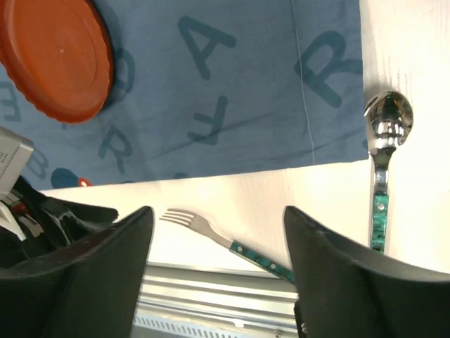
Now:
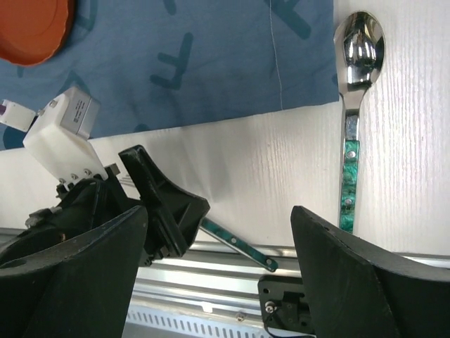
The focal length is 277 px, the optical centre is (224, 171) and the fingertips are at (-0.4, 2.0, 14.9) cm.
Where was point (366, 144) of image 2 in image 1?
[395, 199]
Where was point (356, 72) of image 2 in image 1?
[385, 139]
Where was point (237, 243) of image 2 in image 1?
[276, 269]
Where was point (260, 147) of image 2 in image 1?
[294, 195]
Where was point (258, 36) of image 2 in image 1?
[290, 103]
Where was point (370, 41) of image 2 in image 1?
[399, 115]
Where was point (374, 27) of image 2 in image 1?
[403, 105]
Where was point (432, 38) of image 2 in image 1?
out of view
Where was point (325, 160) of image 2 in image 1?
[356, 209]
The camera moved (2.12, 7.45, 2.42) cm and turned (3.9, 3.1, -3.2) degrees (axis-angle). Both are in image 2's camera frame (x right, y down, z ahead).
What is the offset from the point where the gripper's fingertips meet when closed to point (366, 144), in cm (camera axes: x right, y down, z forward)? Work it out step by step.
In image 1: (395, 199)
Lens distortion: small
With the camera's turn undone = (395, 199) rotated by (-3.9, -3.1, 3.2) degrees = (374, 226)
Parallax in y = 226 - 144 = 82 px
Pixels from centre = 226 - 171 = 55 px
Depth = (focal length * move down - pixels from centre * move ahead) / parallax = (277 * 7.45 - 55 * 2.42) / 82 = (2063.65 - 133.1) / 82 = 1930.55 / 82 = 23.5 cm
Right of the camera ~ 12.2 cm
Down from the camera ~ -2.3 cm
Offset = (right, down, depth) - fingertips = (12.2, -2.3, 23.5) - (-0.4, 2.0, 14.9) = (12.6, -4.3, 8.6) cm
Would the fingertips close on that exact spot? no
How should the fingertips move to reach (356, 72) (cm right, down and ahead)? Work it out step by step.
In image 1: (385, 139)
Lens distortion: small
With the camera's turn undone = (385, 139) rotated by (-3.9, -3.1, 3.2) degrees = (366, 167)
Parallax in y = 167 - 72 = 95 px
Pixels from centre = 167 - 171 = -4 px
Depth = (focal length * move down - pixels from centre * move ahead) / parallax = (277 * 7.45 - (-4) * 2.42) / 95 = (2063.65 - (-9.68)) / 95 = 2073.33 / 95 = 21.8 cm
Right of the camera ~ 10.5 cm
Down from the camera ~ -7.9 cm
Offset = (right, down, depth) - fingertips = (10.5, -7.9, 21.8) - (-0.4, 2.0, 14.9) = (10.9, -9.9, 6.9) cm
Would the fingertips close on that exact spot? no
